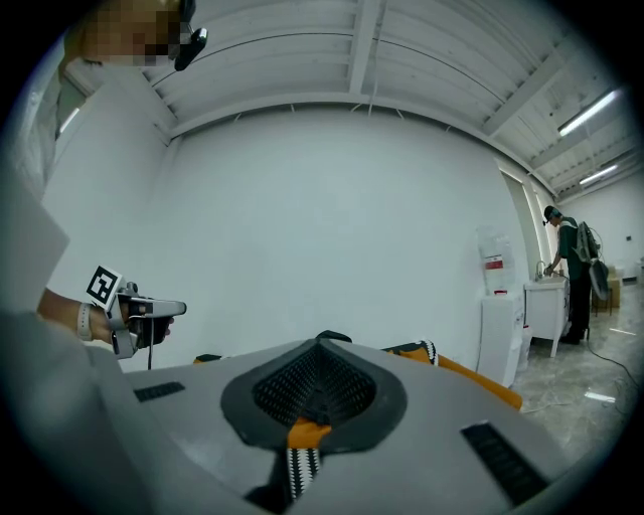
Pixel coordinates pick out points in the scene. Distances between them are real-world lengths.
The direct distance between the spot at pixel (323, 157) and the spot at pixel (301, 330) works out to 117 centimeters.
From the viewpoint of this photo, the spot at pixel (273, 161) is 98 centimeters away.
The distance between the lens and the spot at pixel (337, 239) is 90 centimeters.
